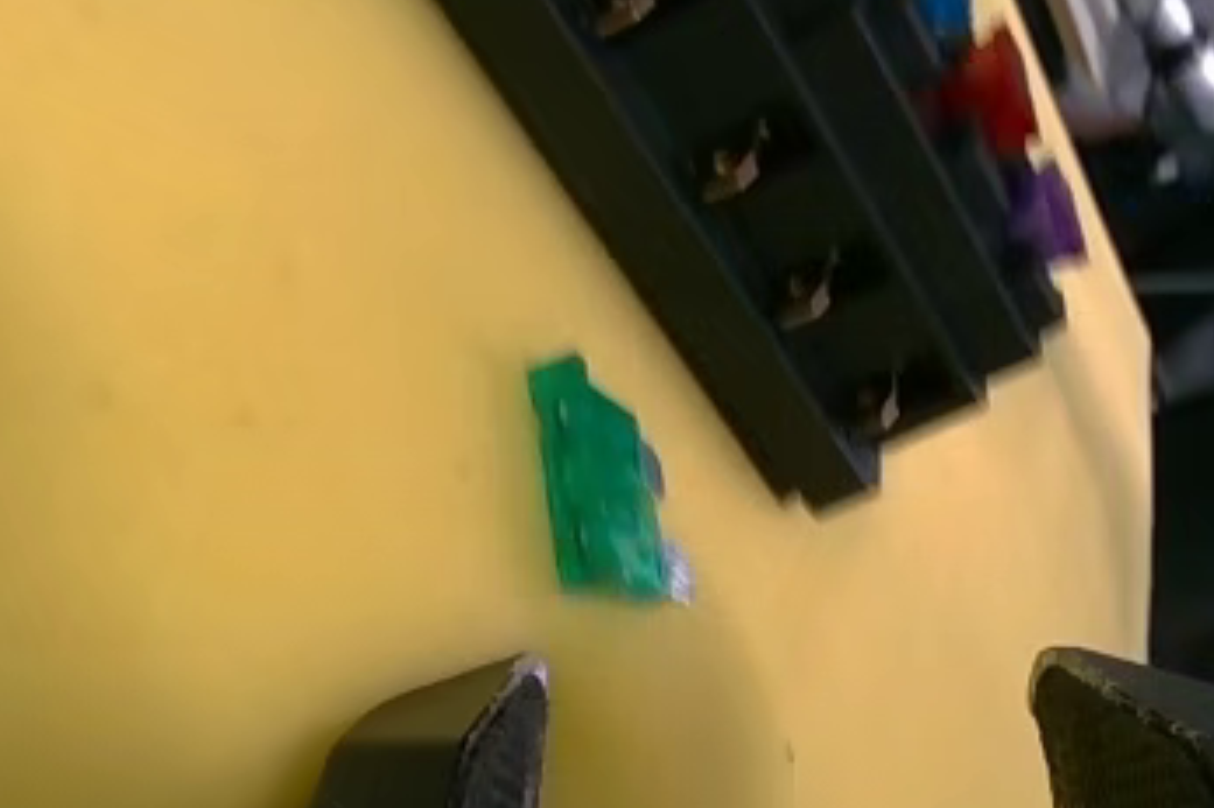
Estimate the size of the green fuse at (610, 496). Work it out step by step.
True size ≈ 2.1 cm
Edge pixels: (591, 380), (627, 597)
Apparent size = √((627 - 591)² + (597 - 380)²) = 220 px
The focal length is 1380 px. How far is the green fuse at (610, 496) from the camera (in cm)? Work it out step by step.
Depth = focal length · true size / apparent size = 1380 · 2.1 / 220 = 13.2 cm
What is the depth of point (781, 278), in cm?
15.0
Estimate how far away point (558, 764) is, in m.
0.106
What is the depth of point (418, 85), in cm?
12.4
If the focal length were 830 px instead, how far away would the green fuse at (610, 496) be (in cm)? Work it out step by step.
Depth = focal length · true size / apparent size = 830 · 2.1 / 220 = 7.9 cm
